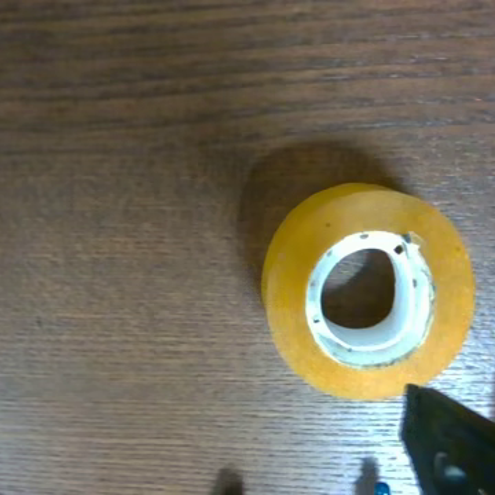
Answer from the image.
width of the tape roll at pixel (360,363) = 5.3 cm
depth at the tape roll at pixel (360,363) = 12.1 cm
